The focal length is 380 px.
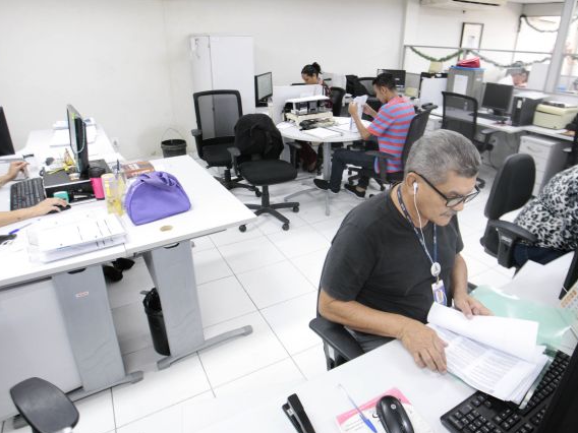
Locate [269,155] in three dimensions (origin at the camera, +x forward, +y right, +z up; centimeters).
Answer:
(379, -19, 61)

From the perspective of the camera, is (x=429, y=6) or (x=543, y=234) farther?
(x=429, y=6)

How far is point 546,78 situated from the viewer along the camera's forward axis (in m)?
4.60

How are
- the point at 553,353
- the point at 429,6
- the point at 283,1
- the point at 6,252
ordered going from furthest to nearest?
the point at 429,6 > the point at 283,1 > the point at 6,252 > the point at 553,353

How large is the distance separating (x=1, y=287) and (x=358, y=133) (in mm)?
3145

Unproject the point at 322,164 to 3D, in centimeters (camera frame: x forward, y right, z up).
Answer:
(499, 43, 69)

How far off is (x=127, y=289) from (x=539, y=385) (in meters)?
2.54

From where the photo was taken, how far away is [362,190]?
4.29 metres

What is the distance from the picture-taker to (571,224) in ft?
6.17

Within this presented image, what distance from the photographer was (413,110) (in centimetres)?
341

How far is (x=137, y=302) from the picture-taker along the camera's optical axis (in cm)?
267

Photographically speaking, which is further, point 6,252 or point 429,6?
point 429,6

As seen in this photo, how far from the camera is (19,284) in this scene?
66.6 inches

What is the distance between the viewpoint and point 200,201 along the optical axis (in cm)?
229

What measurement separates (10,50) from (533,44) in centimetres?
1097

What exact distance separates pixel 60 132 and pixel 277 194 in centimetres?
226

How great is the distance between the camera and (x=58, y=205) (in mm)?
2139

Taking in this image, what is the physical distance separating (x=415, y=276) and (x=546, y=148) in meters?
3.67

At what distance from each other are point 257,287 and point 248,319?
1.16 feet

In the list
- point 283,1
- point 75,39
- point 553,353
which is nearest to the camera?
point 553,353

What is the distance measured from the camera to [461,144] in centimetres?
120

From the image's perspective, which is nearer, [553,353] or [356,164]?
[553,353]

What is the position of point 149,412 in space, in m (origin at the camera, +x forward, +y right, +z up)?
(1.90, -0.67, -0.94)
